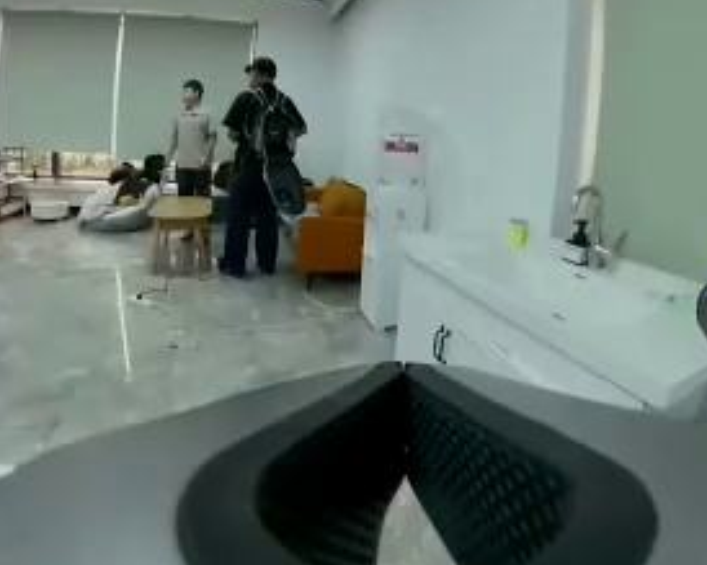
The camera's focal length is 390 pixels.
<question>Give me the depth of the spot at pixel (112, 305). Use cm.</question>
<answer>241.4</answer>
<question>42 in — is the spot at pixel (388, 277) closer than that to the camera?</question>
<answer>Nope.</answer>
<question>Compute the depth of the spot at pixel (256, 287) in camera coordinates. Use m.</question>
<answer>2.912</answer>
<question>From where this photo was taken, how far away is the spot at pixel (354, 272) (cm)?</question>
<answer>324.1</answer>
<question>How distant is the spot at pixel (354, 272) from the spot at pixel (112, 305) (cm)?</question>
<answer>178.4</answer>
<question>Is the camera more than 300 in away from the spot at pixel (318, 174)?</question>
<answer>Nope.</answer>
